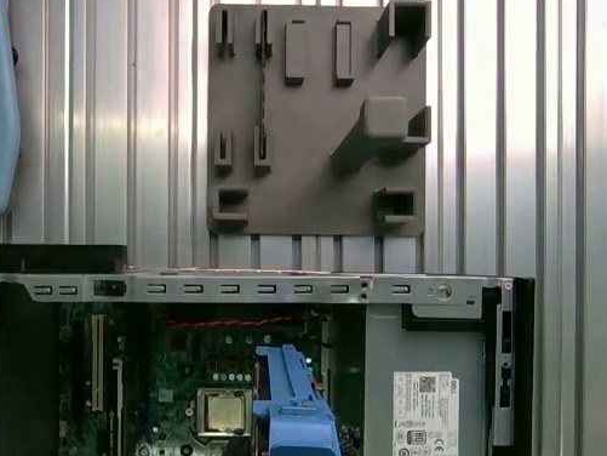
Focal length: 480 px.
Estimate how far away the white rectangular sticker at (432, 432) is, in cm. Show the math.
Physical span ≈ 4.1 cm
Endpoints: (394, 432), (457, 432)
Span in the image = 457 - 394 = 63 px
Distance from the camera = focal length * physical span / span in the image = 480 * 4.1 / 63 = 31.2 cm
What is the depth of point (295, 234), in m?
0.453
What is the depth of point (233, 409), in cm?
44.0
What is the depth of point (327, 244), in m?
0.458
